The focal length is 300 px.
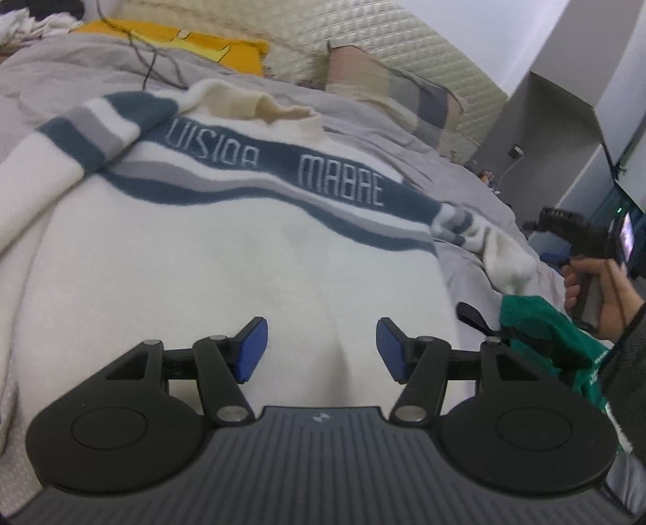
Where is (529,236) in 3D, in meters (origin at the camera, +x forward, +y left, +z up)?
(1.454, -1.228, 0.103)

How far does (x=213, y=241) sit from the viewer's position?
239 mm

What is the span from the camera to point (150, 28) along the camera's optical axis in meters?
0.603

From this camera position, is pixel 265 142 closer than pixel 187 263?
No

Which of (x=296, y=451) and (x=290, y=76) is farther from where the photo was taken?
(x=290, y=76)

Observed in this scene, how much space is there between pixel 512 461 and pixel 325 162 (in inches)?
16.86

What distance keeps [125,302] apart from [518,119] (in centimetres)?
192.6

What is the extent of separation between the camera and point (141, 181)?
0.253 m

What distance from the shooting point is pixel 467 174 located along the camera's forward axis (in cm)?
110.0

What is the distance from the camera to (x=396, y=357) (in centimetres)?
10.9

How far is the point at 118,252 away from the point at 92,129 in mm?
153

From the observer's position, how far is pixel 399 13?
869mm

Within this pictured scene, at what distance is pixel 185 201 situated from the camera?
0.260m

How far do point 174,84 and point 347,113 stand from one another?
455 mm

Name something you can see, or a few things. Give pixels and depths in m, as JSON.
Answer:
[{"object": "checked pillow", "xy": [396, 93], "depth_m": 0.983}, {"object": "quilted headboard", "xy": [363, 36], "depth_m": 0.919}, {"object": "black strap", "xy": [475, 318], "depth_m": 0.362}, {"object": "grey bedspread", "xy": [468, 186], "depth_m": 0.940}, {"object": "yellow cushion", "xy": [201, 44], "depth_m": 0.665}, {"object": "large cream sweater", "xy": [201, 263], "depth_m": 0.218}]

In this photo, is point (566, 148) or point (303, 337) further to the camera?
point (566, 148)

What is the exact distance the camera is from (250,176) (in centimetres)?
33.3

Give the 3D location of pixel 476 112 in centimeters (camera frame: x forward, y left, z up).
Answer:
(124.1, -78.2, 71.0)
